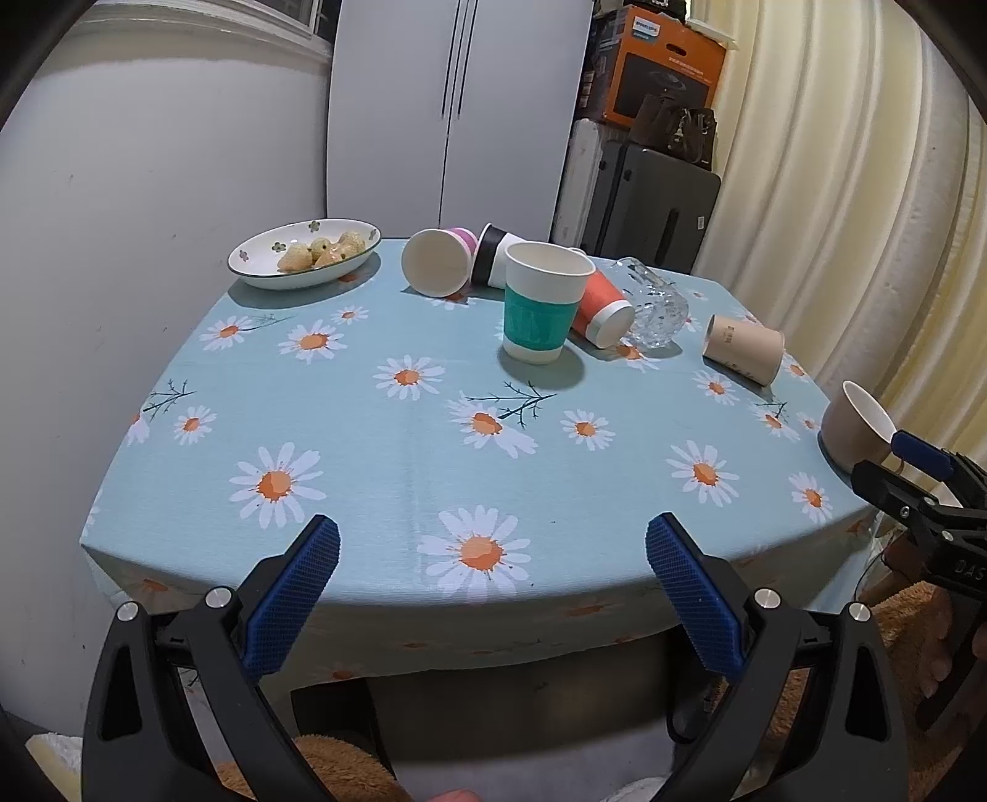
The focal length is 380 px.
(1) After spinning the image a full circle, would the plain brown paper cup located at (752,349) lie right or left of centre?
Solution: right
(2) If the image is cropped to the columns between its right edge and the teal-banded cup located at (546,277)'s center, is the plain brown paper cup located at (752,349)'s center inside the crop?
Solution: yes
